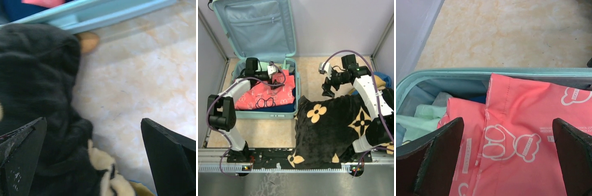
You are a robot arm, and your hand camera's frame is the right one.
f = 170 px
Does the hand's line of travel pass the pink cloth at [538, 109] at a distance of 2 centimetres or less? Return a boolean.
false
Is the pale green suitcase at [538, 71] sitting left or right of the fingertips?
I'm going with right.
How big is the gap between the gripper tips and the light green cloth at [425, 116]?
That's about 14.4 centimetres.
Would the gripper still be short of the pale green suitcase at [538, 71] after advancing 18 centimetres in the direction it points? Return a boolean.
false
